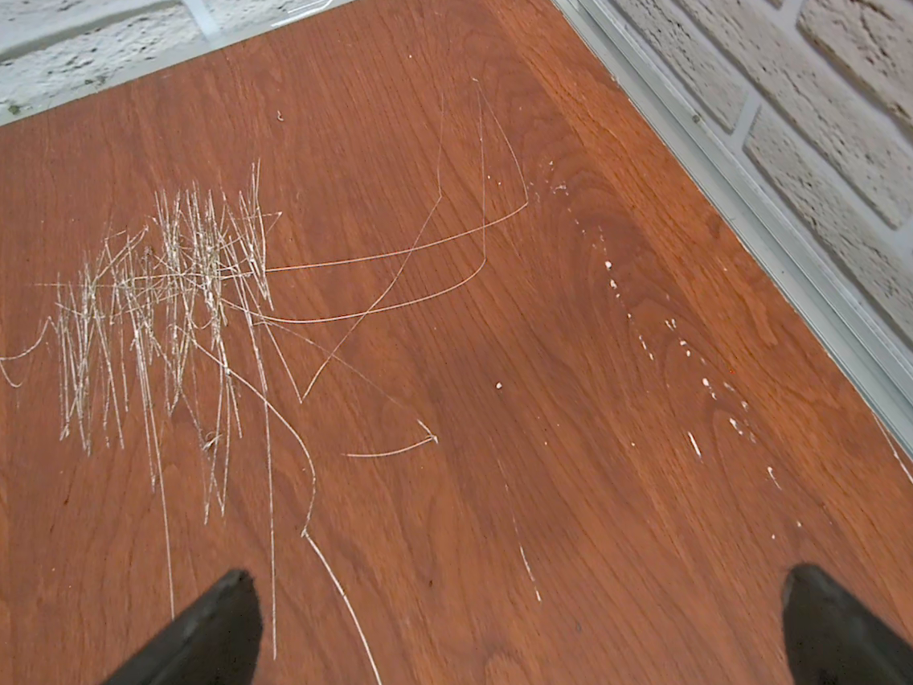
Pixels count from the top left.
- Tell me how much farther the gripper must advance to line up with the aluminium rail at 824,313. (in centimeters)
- about 20.0 centimeters
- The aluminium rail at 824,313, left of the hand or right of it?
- right
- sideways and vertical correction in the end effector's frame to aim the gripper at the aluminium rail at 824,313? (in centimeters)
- right 16.0 centimeters, down 5.3 centimeters
